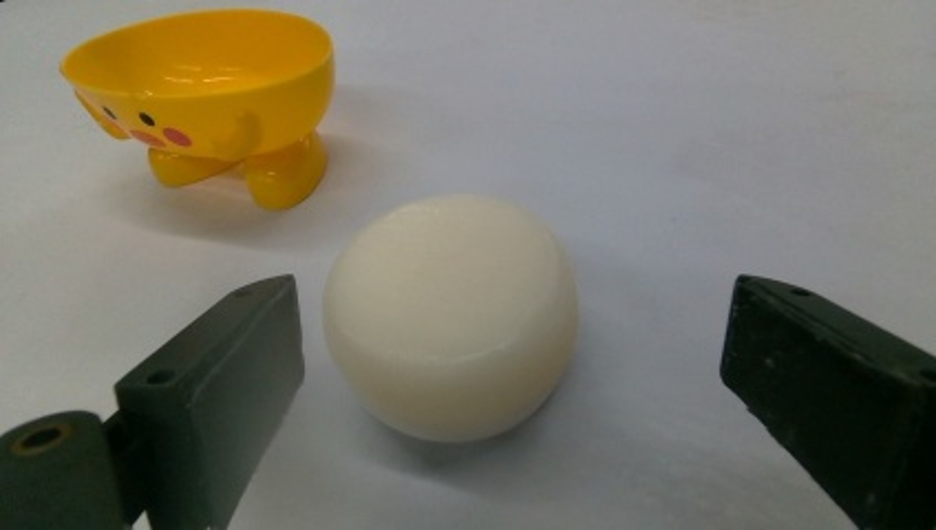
Tearing strips off a print of this image starting at its bottom, which of the cream-white smooth ball or the yellow egg cup is torn away first? the cream-white smooth ball
Which way would you flick the yellow egg cup, right or left from the camera's view, to widen its gap to the cream-white smooth ball? left
If you reflected this image in a mirror held along its bottom edge, would the reflection show the yellow egg cup to the right or left of the cream-white smooth ball? left
Using a camera frame where z increases straight out from the lens, is the z value of the yellow egg cup smaller than that of the cream-white smooth ball? no
If this scene were split into depth-ordered layers for compositing, would the layer for the cream-white smooth ball sit below the layer for the yellow egg cup? no
